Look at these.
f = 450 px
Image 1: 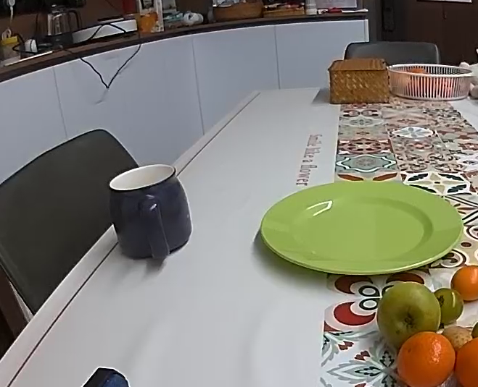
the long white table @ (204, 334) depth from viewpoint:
36 cm
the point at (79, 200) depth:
63 cm
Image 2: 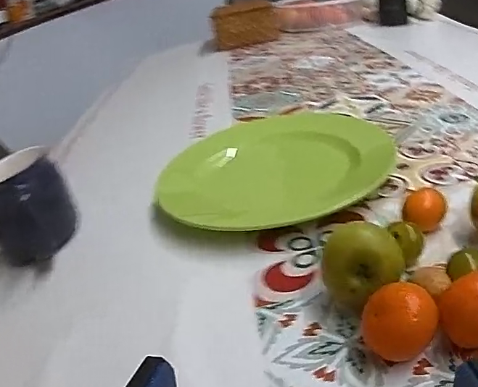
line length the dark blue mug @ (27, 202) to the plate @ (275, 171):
23 cm
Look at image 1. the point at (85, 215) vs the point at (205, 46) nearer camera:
the point at (85, 215)
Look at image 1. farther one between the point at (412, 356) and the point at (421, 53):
the point at (421, 53)
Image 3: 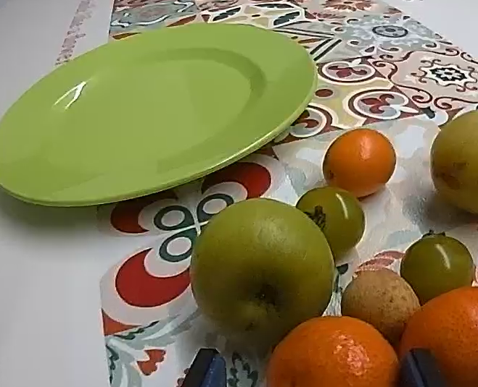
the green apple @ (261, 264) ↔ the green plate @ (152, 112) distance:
18 cm
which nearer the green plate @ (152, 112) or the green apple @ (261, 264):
the green apple
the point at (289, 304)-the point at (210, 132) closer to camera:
the point at (289, 304)
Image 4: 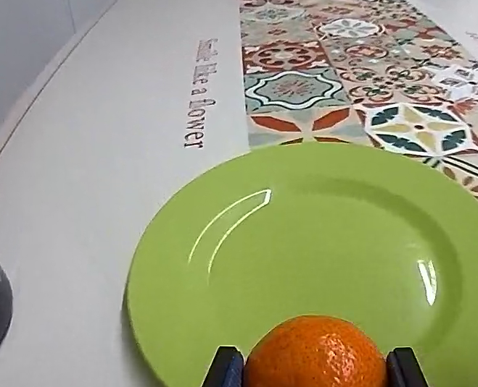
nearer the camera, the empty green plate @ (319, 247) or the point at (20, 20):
the empty green plate @ (319, 247)
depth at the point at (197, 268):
26 cm
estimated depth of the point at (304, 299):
24 cm
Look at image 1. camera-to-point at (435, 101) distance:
110 cm
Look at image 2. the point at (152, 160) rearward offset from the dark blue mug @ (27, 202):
18 cm
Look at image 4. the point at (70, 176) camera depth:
37 cm
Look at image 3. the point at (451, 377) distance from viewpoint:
11 cm
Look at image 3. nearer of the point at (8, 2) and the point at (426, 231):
the point at (426, 231)
